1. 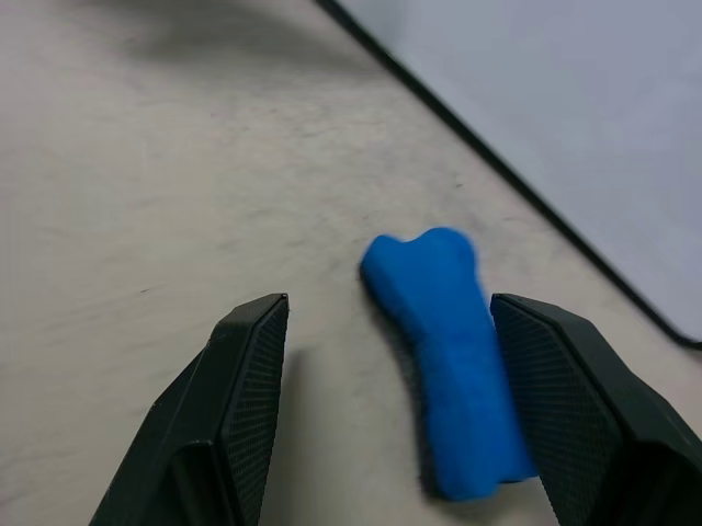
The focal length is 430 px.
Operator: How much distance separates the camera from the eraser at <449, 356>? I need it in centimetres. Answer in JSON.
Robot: {"estimate_cm": 10.9}
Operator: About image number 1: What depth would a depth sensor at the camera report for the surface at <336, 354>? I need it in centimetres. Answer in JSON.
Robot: {"estimate_cm": 12.1}
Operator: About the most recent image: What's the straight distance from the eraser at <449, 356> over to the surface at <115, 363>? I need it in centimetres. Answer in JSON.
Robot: {"estimate_cm": 8.1}
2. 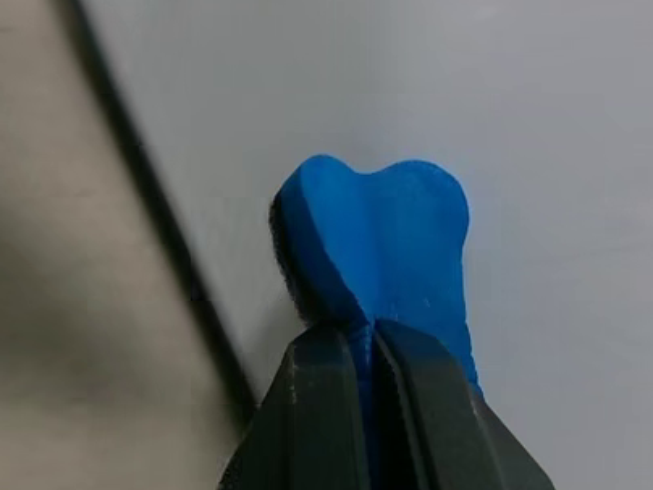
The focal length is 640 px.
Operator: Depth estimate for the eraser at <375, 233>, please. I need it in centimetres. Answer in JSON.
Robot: {"estimate_cm": 11.3}
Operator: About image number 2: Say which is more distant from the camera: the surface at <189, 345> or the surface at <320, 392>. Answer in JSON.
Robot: {"estimate": "surface at <189, 345>"}
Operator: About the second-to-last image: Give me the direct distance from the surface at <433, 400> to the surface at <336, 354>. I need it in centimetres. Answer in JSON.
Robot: {"estimate_cm": 2.9}
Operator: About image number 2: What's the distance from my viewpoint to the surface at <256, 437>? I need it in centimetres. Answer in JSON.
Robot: {"estimate_cm": 7.1}
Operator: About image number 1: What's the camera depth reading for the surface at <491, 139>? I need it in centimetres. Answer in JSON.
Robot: {"estimate_cm": 19.5}
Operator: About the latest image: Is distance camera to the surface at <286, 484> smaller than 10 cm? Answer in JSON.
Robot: {"estimate": true}
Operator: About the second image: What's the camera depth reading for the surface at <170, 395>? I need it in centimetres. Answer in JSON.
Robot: {"estimate_cm": 13.6}
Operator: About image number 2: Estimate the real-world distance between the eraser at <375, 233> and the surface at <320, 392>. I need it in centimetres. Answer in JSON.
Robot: {"estimate_cm": 4.5}
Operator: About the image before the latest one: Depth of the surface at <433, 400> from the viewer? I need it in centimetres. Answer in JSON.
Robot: {"estimate_cm": 10.8}
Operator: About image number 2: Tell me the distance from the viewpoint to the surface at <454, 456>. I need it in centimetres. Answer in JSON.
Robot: {"estimate_cm": 6.6}
